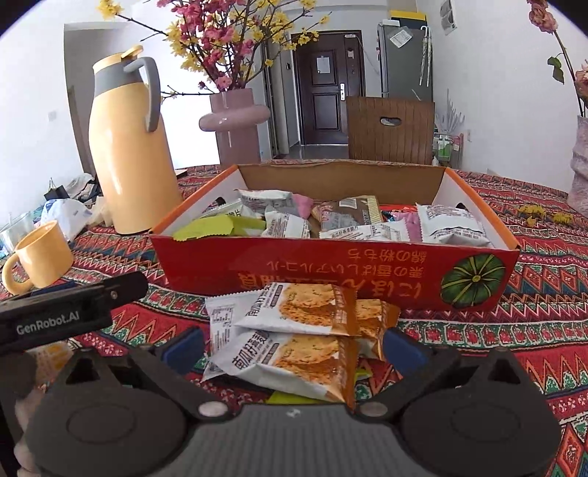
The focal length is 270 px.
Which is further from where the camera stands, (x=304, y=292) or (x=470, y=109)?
(x=470, y=109)

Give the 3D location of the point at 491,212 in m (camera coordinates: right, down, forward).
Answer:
(0.192, -0.050, 0.212)

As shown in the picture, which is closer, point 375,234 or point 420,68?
point 375,234

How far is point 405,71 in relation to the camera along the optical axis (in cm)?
217.2

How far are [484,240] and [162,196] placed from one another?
44.0 centimetres

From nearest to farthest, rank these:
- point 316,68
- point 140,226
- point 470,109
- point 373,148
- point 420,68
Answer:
point 140,226, point 373,148, point 470,109, point 420,68, point 316,68

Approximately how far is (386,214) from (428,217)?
0.285 feet

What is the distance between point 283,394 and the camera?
0.479 ft

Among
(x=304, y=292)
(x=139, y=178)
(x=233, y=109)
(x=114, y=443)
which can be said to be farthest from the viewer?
(x=233, y=109)

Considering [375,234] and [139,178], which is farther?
[139,178]

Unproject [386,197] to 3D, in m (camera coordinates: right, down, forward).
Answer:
(0.136, -0.100, 0.382)

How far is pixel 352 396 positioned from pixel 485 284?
14.7 cm

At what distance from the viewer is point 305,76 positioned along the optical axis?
383.3cm

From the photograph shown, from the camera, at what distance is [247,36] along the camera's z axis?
38.1cm

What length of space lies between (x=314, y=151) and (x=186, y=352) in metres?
4.32

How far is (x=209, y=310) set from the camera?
212mm

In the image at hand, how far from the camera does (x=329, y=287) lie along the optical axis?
0.20m

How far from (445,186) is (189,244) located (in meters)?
0.34

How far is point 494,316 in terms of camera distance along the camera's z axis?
0.20 m

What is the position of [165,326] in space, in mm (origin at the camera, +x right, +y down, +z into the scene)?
(-119, 56, 227)

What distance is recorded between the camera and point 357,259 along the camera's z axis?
195mm

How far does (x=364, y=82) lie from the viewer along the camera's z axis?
3.70m

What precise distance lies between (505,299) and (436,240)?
11.2 cm
